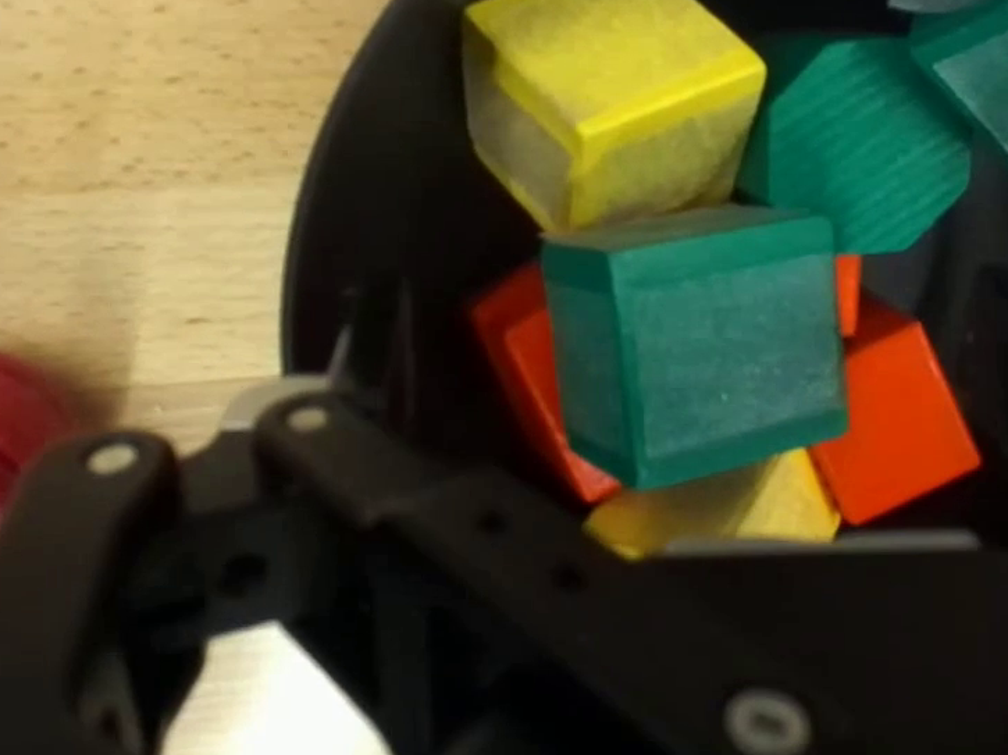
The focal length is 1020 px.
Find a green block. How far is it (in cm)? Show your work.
Position in the image: (734, 363)
Opposite edges: (556, 367), (838, 324)
Apparent span = sqrt((838 - 556)^2 + (367 - 324)^2) = 285 px
True span ≈ 4.6 cm
Distance = focal length * true span / apparent span = 1020 * 4.6 / 285 = 16.5 cm
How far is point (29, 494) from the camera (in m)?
0.097
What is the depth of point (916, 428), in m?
0.195
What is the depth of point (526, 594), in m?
0.079
